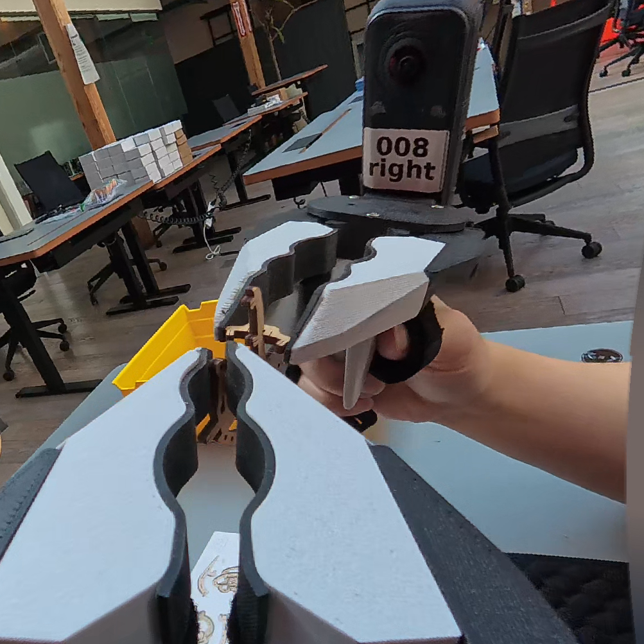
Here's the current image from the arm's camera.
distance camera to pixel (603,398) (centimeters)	36
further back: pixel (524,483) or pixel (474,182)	pixel (474,182)
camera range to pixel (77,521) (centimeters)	7
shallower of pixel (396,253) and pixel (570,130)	pixel (396,253)
